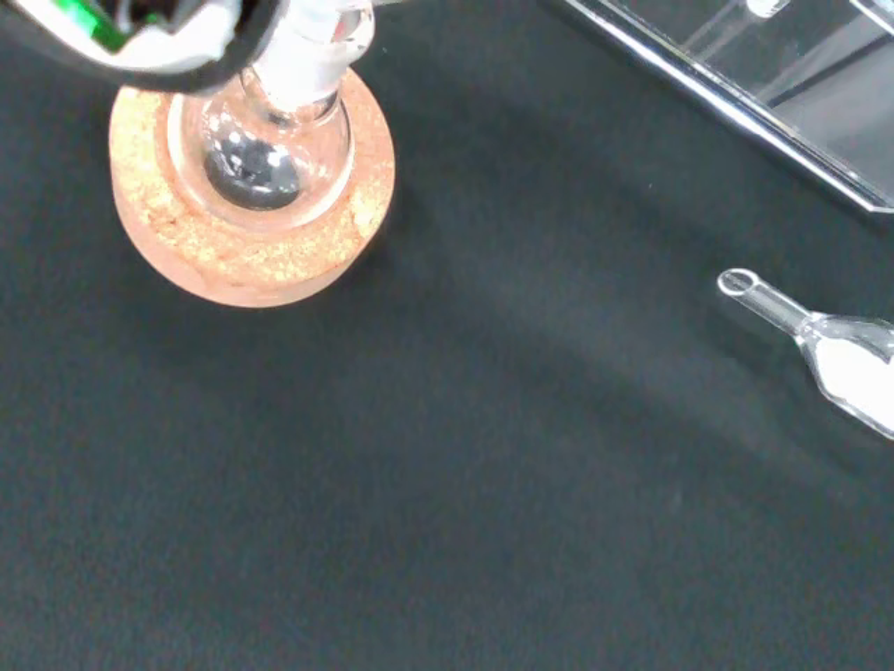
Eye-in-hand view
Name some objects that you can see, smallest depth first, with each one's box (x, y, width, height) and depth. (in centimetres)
- round-bottom glass flask: [168, 68, 185, 163], 22.8 cm
- round cork ring: [109, 71, 286, 237], 23.0 cm
- glass funnel with powder: [718, 268, 176, 171], 32.6 cm

